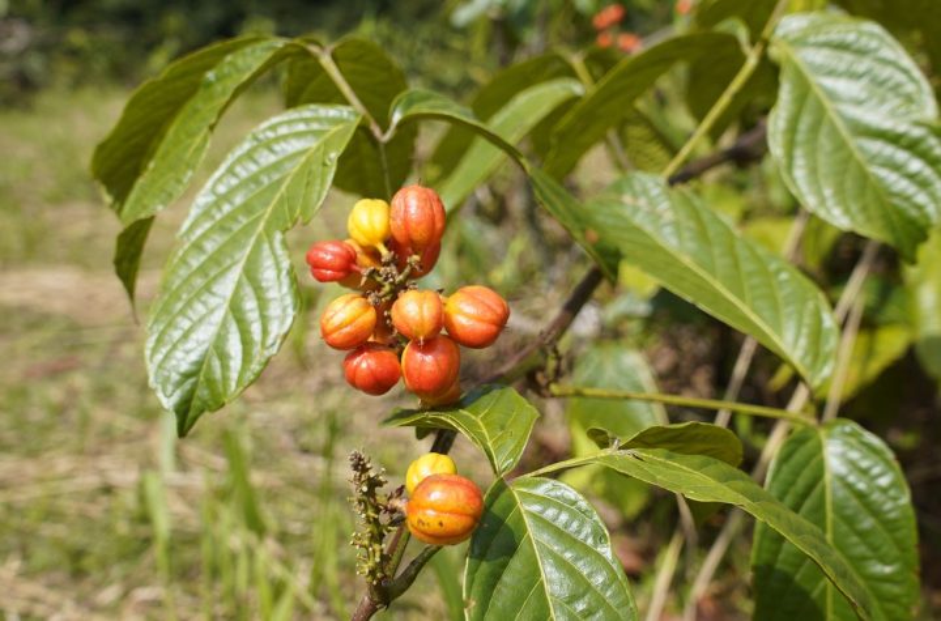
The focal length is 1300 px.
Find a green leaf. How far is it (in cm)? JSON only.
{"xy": [241, 263], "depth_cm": 34.6}
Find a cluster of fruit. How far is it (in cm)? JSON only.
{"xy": [396, 303], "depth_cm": 31.4}
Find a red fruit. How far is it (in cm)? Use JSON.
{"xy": [445, 509], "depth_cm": 28.6}
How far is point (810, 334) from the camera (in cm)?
43.8
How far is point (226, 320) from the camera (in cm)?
33.7
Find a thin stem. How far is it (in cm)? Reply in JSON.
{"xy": [685, 403], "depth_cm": 40.4}
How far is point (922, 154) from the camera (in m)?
0.425
